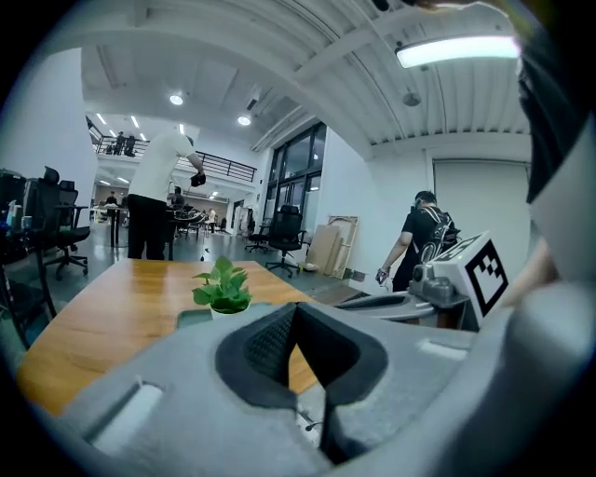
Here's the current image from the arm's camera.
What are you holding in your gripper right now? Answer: Nothing
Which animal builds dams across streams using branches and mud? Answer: The beaver
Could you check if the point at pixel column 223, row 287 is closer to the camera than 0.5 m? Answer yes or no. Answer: yes
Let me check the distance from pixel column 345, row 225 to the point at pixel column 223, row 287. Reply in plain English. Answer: The distance from pixel column 345, row 225 to the point at pixel column 223, row 287 is 2.69 m.
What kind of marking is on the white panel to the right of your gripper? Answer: A black-and-white square marker pattern
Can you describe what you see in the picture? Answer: A gripper is over a wooden table with a small leafy potted plant on it, in a large white-walled office with black chairs and several people, one wearing a backpack.
